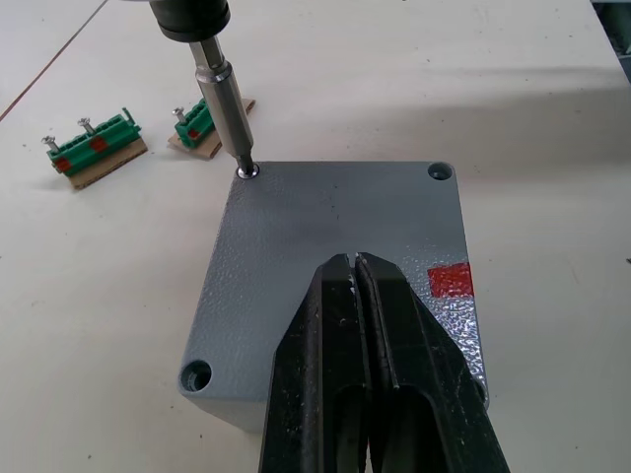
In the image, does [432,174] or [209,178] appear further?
[209,178]

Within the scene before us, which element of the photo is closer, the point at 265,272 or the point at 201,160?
the point at 265,272

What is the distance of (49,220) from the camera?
0.204 metres

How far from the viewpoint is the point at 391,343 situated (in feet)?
0.209

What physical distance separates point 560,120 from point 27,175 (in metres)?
0.310

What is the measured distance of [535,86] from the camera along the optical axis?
0.771 ft

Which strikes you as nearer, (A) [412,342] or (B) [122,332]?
(A) [412,342]

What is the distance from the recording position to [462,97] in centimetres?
23.3

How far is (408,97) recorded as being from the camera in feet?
0.776

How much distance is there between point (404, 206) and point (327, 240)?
0.026 metres

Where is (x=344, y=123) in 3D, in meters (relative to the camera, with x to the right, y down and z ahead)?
(0.016, -0.064, 0.226)

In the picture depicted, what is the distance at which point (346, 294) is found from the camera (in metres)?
0.080

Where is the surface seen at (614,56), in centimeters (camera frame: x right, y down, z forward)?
(19.1, -11.4, 24.8)

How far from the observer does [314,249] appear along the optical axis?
10.9cm

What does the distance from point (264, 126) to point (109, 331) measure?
5.38 inches

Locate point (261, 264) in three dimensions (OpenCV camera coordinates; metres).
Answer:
(-0.015, 0.008, 0.109)

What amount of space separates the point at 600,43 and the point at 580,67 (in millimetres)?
34

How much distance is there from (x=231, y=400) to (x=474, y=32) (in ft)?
0.948

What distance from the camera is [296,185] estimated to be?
0.125 metres

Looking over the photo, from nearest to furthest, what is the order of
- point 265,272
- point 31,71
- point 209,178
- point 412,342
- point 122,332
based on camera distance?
1. point 412,342
2. point 265,272
3. point 122,332
4. point 209,178
5. point 31,71

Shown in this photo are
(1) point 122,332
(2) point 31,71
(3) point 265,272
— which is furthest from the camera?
(2) point 31,71

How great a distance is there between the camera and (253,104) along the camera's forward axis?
0.793 ft
